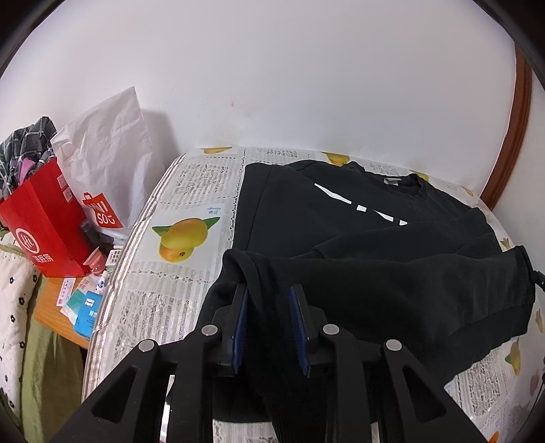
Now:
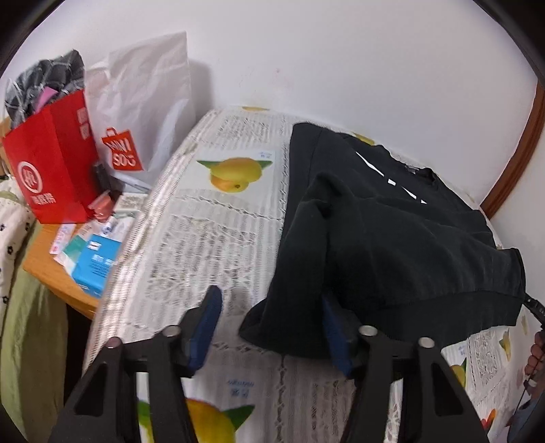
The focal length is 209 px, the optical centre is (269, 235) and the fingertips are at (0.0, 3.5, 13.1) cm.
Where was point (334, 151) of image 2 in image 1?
[286, 190]
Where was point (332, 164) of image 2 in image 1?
[282, 208]
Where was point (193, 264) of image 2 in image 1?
[146, 334]
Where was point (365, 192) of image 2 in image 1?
[320, 235]
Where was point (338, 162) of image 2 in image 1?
[288, 204]
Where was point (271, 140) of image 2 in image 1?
[228, 186]
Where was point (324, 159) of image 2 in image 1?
[272, 205]
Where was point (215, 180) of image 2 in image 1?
[163, 250]
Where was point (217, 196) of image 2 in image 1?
[164, 268]
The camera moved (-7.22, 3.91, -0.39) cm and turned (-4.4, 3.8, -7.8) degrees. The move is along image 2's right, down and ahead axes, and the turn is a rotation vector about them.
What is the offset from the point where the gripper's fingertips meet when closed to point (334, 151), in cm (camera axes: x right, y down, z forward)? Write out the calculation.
In image 1: (286, 190)
Lens distortion: too large to triangulate
Depth ≈ 24.9 cm
Right of the camera ≈ 8.6 cm
Down from the camera ≈ -11.1 cm
Offset = (right, down, depth) − fingertips = (8.6, -11.1, 24.9) − (0.0, 3.5, 13.1) = (8.6, -14.6, 11.8) cm
Between the fingers? no
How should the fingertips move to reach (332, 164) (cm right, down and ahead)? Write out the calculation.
In image 1: (282, 208)
Lens distortion: too large to triangulate
Depth ≈ 23.2 cm
Right of the camera ≈ 7.7 cm
Down from the camera ≈ -8.5 cm
Offset = (right, down, depth) − fingertips = (7.7, -8.5, 23.2) − (0.0, 3.5, 13.1) = (7.7, -12.0, 10.1) cm
Between the fingers? no
